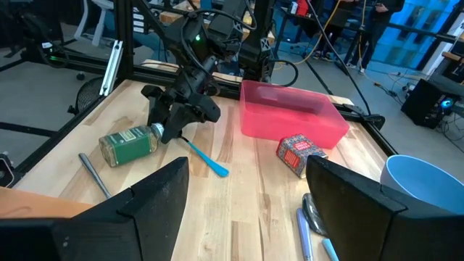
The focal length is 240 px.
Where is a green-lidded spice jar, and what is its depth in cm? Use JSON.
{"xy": [127, 145], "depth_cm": 38.5}
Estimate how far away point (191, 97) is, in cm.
40.8
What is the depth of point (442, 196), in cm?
44.3
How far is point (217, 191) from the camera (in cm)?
39.9
